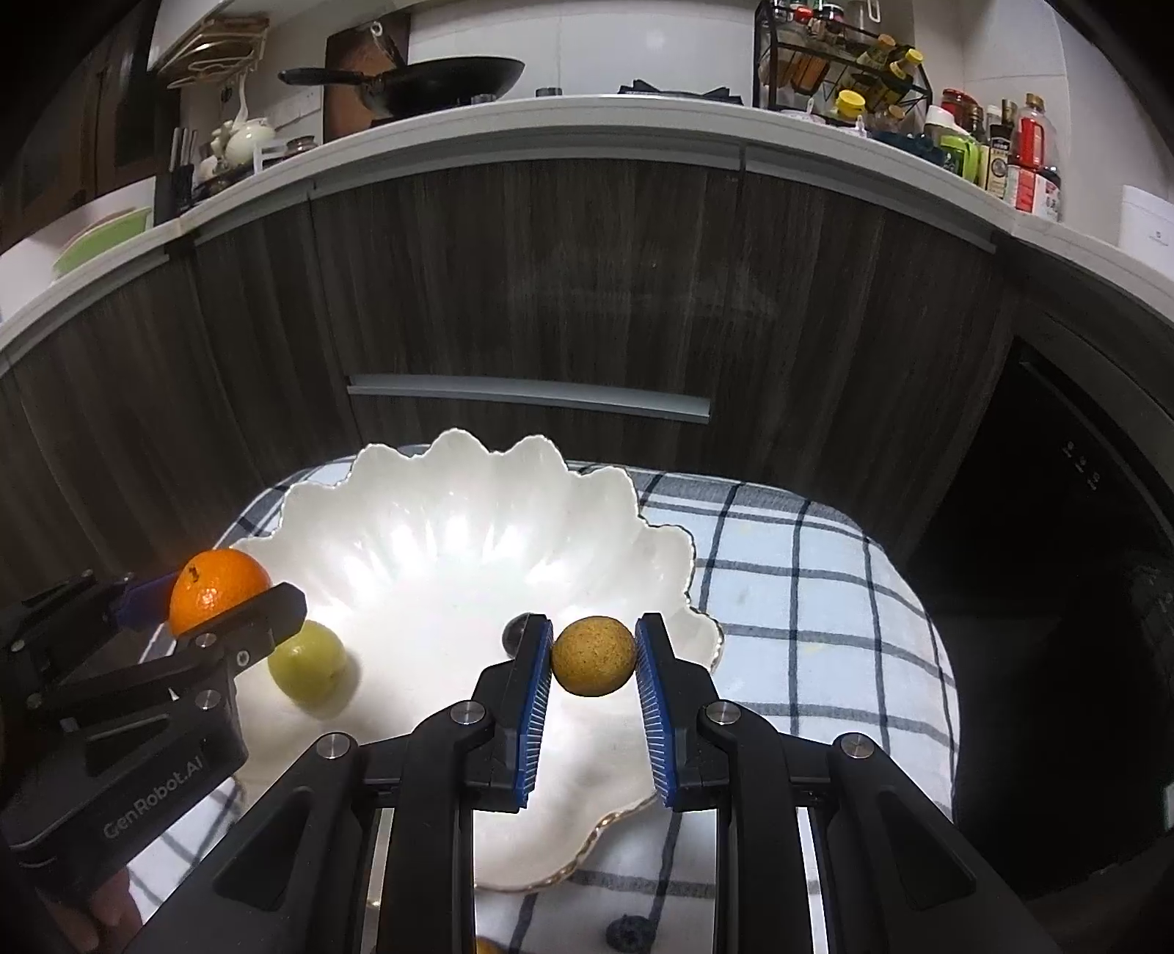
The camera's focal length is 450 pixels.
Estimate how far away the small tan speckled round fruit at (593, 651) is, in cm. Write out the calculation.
Actual span ≈ 2.0 cm
Edge pixels: (593, 616), (593, 696)
Span in the image = 696 - 616 = 80 px
Distance from the camera = focal length × actual span / span in the image = 450 × 2.0 / 80 = 11.2 cm
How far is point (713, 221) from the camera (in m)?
0.429
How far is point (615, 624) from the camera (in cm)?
11.2
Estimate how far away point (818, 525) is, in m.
0.334
